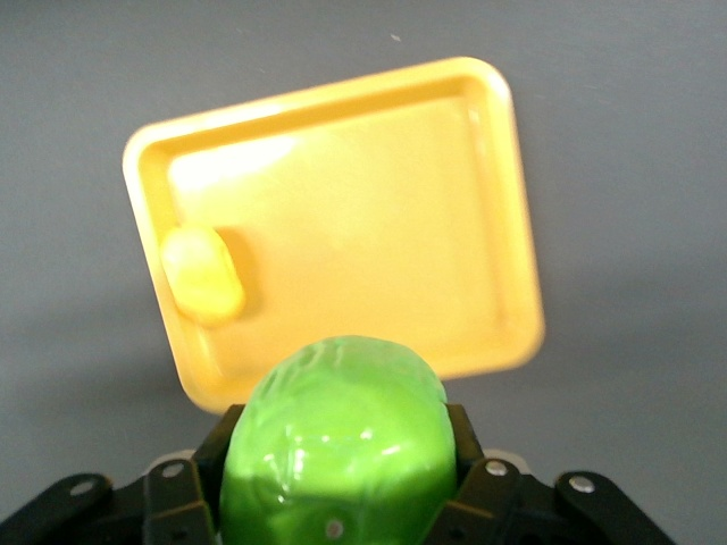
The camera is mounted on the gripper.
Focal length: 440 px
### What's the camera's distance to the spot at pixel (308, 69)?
37.9 cm

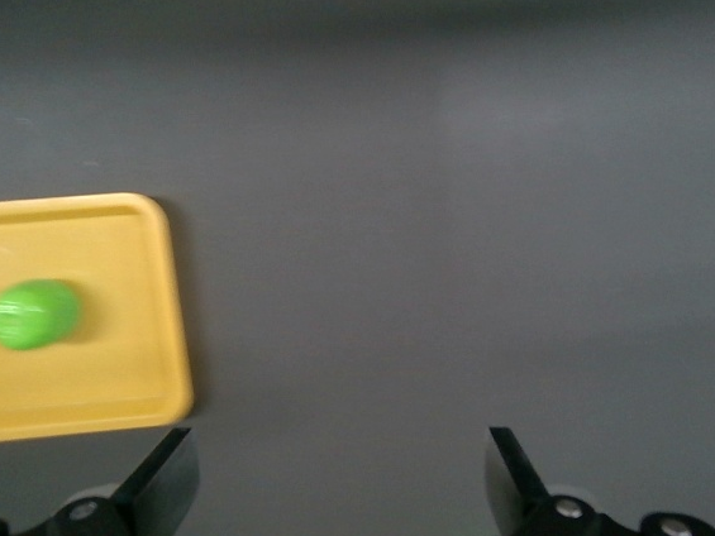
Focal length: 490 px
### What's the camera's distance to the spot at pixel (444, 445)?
61.2 cm

